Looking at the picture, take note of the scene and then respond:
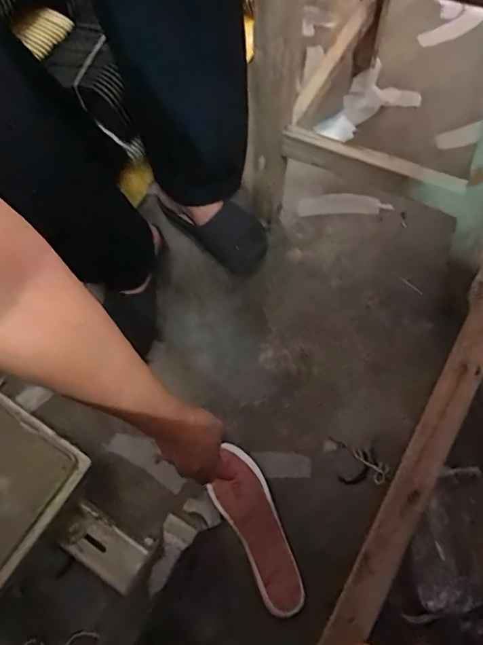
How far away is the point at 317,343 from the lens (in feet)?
2.506

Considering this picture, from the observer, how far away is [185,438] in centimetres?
47.9

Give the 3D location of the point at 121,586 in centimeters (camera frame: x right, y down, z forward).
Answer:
(-17.4, 38.2, 65.9)

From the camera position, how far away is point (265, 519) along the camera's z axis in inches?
26.47

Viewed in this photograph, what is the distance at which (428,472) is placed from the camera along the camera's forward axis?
54.6cm

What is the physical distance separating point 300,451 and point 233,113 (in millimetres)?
506

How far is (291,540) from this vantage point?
0.666 meters

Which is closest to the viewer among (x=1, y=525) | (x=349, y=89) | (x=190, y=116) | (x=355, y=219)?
(x=190, y=116)

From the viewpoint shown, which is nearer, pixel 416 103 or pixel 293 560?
pixel 293 560

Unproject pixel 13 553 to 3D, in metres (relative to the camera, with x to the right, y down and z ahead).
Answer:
(-0.328, 0.332, 0.656)

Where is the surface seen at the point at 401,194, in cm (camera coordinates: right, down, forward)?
(27.7, -22.2, 79.1)

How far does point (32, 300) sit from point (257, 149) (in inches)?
17.70

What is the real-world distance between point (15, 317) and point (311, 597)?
1.894 ft

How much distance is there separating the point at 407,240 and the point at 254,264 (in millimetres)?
267

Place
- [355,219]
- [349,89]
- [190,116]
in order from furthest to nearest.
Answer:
1. [349,89]
2. [355,219]
3. [190,116]

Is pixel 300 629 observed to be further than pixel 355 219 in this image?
No

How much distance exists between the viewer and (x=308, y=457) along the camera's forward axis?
702 mm

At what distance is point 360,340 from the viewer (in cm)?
75.3

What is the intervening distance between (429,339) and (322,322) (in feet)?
0.559

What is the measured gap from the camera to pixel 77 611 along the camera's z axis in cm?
67.6

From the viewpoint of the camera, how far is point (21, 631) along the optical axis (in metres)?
0.691

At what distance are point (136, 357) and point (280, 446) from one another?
0.364 metres
